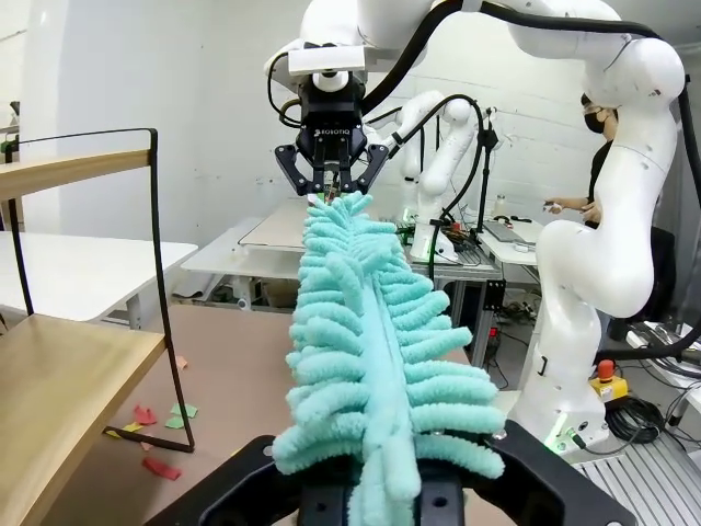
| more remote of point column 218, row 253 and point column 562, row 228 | Point column 218, row 253 |
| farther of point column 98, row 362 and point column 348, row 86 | Point column 348, row 86 |
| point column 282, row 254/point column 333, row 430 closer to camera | Point column 333, row 430 |
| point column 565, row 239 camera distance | 56.3 centimeters |
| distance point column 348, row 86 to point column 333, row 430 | 37.1 centimeters |
